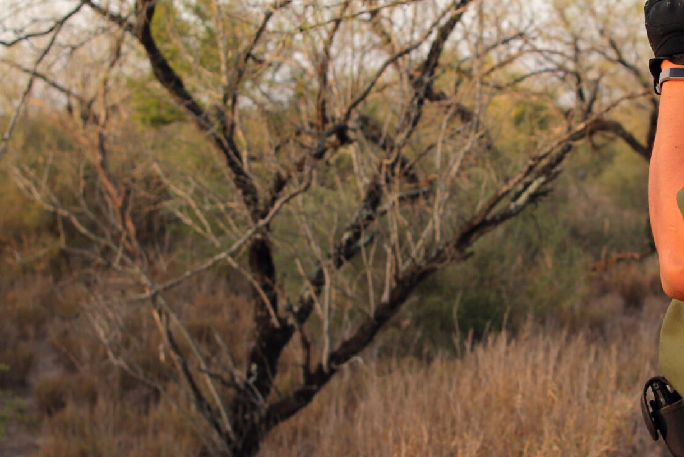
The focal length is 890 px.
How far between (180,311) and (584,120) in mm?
5404

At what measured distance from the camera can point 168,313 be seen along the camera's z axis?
503 centimetres

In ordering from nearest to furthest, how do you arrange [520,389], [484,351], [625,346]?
[520,389], [484,351], [625,346]

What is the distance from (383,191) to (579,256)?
15.8 ft

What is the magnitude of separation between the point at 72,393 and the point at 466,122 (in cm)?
446

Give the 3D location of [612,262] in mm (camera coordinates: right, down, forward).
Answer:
(2220, 278, 7090)

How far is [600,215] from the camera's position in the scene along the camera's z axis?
12.3 metres

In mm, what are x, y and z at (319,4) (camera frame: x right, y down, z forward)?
(-92, -1062, 4334)

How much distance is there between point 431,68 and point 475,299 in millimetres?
3567

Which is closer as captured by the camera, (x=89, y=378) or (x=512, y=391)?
(x=512, y=391)

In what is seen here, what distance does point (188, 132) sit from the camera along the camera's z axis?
8.11m

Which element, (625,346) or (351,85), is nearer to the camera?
(351,85)

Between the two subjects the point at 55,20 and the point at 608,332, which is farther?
the point at 608,332

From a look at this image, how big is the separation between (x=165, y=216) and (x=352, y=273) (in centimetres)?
589

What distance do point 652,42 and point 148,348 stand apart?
6.60m

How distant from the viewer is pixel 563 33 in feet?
23.4

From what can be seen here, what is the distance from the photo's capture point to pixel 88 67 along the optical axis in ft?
17.4

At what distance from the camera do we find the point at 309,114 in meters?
4.90

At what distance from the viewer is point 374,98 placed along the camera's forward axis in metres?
4.99

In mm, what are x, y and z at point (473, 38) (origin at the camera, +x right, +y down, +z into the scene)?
(674, -968, 4511)

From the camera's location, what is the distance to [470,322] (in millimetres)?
7784

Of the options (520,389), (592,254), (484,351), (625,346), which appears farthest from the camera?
(592,254)

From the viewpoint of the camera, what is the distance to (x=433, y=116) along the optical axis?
4931mm
